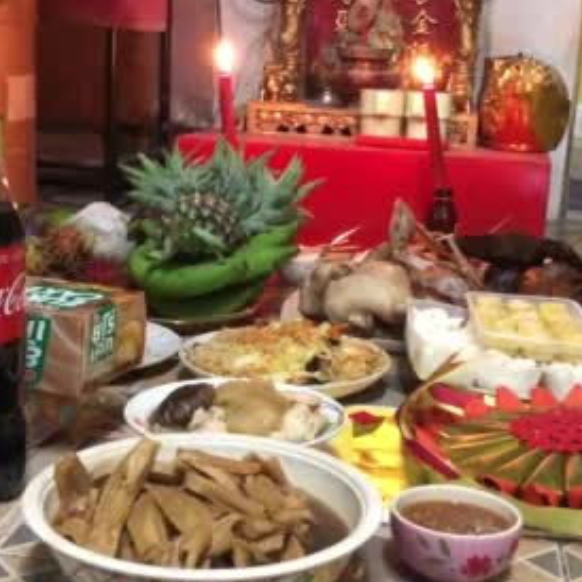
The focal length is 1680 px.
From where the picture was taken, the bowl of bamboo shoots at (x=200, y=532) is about 98.4 cm away.
